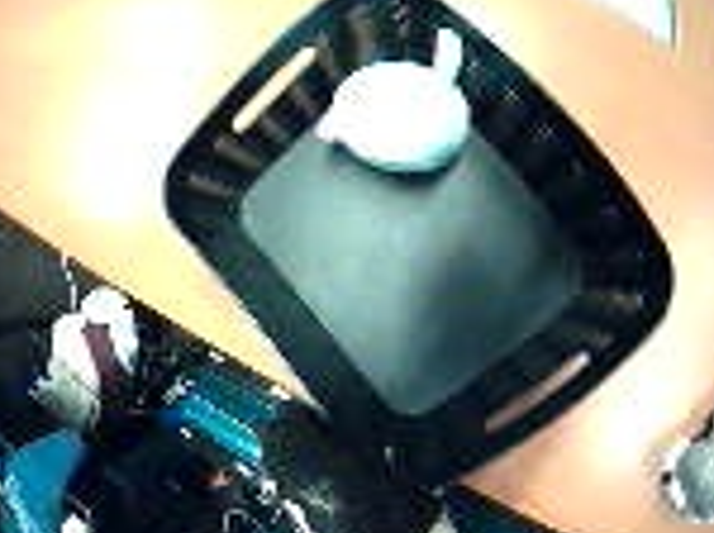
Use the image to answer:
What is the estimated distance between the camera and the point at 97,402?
2.944 ft

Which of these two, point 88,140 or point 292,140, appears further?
point 88,140

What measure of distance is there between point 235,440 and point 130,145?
0.47 metres

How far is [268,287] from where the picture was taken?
1.163ft

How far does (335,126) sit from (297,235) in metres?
0.13

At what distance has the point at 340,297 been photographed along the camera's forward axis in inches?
16.11

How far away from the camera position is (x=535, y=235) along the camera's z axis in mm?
385

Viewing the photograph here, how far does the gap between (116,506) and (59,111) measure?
2.371ft

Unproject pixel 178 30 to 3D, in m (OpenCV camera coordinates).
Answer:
(-0.235, -0.365, 0.442)

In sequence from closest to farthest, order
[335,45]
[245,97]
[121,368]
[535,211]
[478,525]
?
[245,97] < [335,45] < [535,211] < [478,525] < [121,368]

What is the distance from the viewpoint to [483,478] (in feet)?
1.27

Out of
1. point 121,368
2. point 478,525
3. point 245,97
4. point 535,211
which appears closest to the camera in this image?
point 245,97

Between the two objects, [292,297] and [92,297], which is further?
[92,297]

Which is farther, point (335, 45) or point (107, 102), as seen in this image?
point (107, 102)

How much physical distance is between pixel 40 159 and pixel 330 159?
54.1 centimetres

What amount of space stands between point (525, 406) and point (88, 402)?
1.22 metres

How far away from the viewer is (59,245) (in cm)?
47.1

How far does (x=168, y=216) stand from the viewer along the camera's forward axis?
0.29 meters

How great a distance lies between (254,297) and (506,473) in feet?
1.17

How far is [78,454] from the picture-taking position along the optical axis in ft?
1.24

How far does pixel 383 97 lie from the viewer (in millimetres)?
309

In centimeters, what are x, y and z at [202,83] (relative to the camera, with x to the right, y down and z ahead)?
(-19.4, -26.0, 43.7)

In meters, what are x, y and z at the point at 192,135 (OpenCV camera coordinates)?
(-0.137, -0.121, 0.287)
